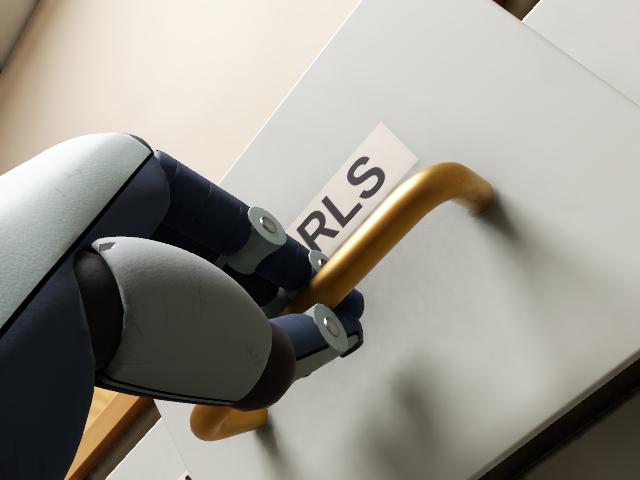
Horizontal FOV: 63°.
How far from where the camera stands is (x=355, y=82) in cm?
18.2

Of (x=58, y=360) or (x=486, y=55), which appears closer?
(x=58, y=360)

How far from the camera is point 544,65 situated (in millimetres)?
148

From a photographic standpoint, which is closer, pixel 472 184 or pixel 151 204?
pixel 151 204

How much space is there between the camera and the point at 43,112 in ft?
4.26

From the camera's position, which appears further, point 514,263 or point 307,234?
point 307,234

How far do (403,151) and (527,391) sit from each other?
0.08 m

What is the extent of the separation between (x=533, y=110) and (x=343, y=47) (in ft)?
0.24

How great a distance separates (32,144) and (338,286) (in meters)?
1.41

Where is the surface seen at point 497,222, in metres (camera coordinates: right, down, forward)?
(0.051, -0.005, 0.150)

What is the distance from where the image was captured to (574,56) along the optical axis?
239mm

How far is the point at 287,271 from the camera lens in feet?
0.46

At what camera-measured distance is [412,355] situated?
160 mm

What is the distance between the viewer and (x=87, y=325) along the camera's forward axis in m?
0.07

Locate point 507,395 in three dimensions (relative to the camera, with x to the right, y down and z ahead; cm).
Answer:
(5.2, 4.3, 14.4)

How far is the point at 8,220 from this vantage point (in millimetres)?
71

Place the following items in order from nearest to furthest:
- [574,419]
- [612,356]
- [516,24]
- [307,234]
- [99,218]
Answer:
[99,218] < [612,356] < [516,24] < [307,234] < [574,419]

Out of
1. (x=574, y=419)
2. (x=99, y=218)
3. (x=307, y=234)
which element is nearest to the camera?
(x=99, y=218)

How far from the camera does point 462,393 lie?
15.1 cm

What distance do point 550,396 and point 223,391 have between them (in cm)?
9.1

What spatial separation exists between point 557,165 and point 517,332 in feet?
0.15

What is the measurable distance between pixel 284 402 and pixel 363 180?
0.270 ft

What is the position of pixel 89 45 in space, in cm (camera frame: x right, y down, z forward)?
(-53.7, -45.3, 121.8)
